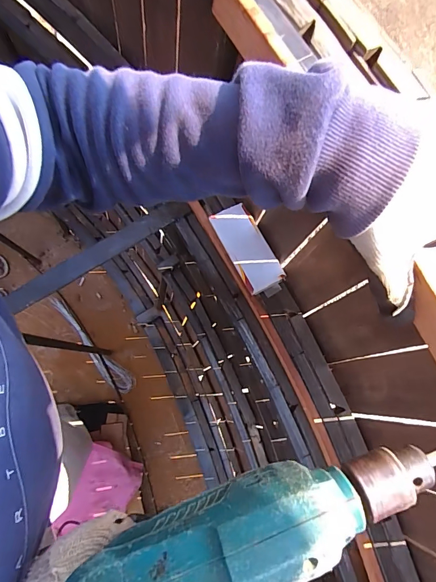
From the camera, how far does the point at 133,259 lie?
1112 millimetres

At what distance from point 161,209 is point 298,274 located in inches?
9.87

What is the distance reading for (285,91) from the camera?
18.6 centimetres

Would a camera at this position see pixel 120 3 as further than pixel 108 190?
Yes

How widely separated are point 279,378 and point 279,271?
0.159 meters

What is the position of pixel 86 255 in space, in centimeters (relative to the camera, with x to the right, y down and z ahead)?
(-19.9, -5.4, 54.8)

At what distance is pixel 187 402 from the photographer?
107.3cm

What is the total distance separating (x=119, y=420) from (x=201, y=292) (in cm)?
67.1

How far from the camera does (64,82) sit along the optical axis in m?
0.241

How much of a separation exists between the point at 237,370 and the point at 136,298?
0.512m

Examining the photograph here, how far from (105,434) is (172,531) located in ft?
3.658

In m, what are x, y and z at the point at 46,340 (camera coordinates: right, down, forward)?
(-0.407, 0.118, 0.859)

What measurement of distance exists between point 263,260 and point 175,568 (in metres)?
0.375

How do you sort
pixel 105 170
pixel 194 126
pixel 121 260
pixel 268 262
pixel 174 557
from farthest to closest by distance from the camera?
pixel 121 260 → pixel 268 262 → pixel 105 170 → pixel 194 126 → pixel 174 557

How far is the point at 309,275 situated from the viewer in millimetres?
465

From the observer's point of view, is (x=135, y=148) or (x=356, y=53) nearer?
(x=135, y=148)

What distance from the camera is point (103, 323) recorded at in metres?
1.388

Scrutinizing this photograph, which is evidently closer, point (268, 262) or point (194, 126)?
point (194, 126)

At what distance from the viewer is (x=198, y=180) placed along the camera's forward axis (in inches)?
9.47

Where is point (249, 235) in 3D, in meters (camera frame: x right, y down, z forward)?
(0.044, -0.079, 0.509)

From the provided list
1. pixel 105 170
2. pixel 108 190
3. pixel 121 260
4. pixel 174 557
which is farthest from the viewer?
pixel 121 260

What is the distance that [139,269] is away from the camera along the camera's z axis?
1.113 meters

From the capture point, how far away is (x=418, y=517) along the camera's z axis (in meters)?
0.424
